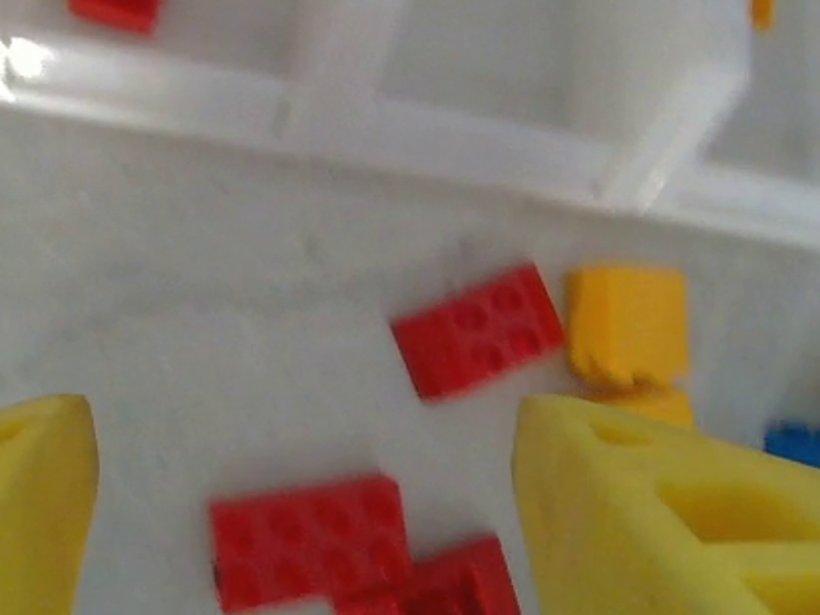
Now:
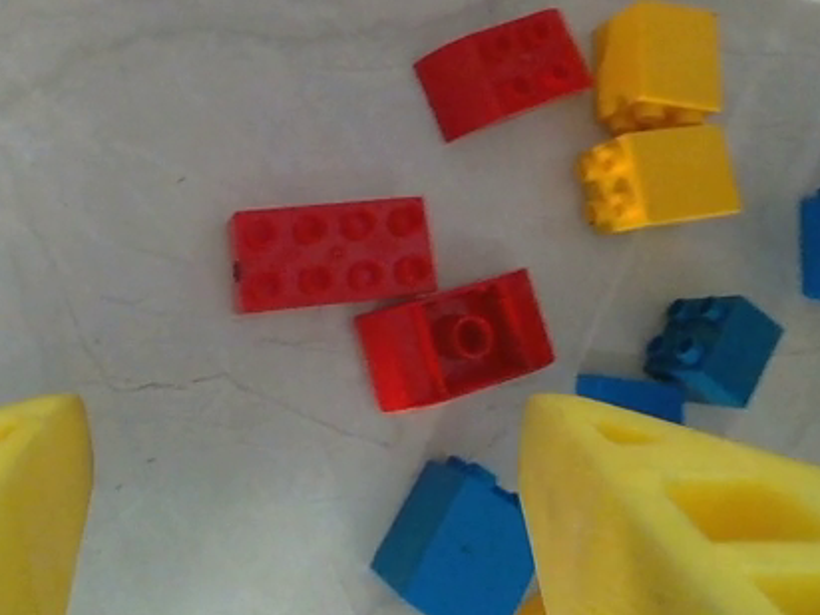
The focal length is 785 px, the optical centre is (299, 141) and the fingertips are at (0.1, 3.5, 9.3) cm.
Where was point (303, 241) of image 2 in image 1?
[278, 534]
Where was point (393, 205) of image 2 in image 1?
[366, 487]
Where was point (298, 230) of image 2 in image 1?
[273, 522]
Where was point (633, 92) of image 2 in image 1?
[604, 357]
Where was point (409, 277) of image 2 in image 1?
[383, 562]
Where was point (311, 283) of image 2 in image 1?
[288, 577]
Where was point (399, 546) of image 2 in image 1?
out of view
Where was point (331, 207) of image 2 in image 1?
[305, 494]
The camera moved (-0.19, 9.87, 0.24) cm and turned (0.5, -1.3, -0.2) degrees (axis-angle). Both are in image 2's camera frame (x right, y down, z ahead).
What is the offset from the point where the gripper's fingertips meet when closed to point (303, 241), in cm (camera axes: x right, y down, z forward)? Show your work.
Same point in image 1: (278, 534)
Lens distortion: small
With the camera's turn undone = (278, 534) rotated by (-0.5, 1.3, 0.2) degrees = (294, 542)
Parallax in y = 542 - 241 = 301 px
Pixels from centre = 542 - 141 = 401 px
Depth = (focal length · move down - pixels from centre · move ahead) / parallax = (785 · 9.87 - 401 · 0.24) / 301 = (7747.95 - 96.24) / 301 = 7651.71 / 301 = 25.4 cm
Right of the camera = (x - centre x) · depth / focal length = (303 - 299) · 25.4 / 785 = 0.1 cm
Down from the camera = (y - centre y) · depth / focal length = (241 - 141) · 25.4 / 785 = 3.2 cm
Offset = (right, down, depth) - fingertips = (0.1, 3.2, 25.4) - (0.1, 3.5, 9.3) = (0.0, -0.3, 16.1) cm
Between the fingers? no
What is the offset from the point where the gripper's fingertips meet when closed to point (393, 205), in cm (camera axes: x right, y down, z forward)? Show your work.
Same point in image 1: (366, 487)
Lens distortion: small
With the camera's turn undone = (366, 487) rotated by (-0.5, 1.3, 0.2) degrees = (383, 496)
Parallax in y = 496 - 205 = 291 px
Pixels from centre = 496 - 141 = 355 px
Depth = (focal length · move down - pixels from centre · move ahead) / parallax = (785 · 9.87 - 355 · 0.24) / 291 = (7747.95 - 85.2) / 291 = 7662.75 / 291 = 26.3 cm
Right of the camera = (x - centre x) · depth / focal length = (393 - 299) · 26.3 / 785 = 3.1 cm
Down from the camera = (y - centre y) · depth / focal length = (205 - 141) · 26.3 / 785 = 2.1 cm
Offset = (right, down, depth) - fingertips = (3.1, 2.1, 26.3) - (0.1, 3.5, 9.3) = (3.0, -1.4, 17.0) cm
Between the fingers? no
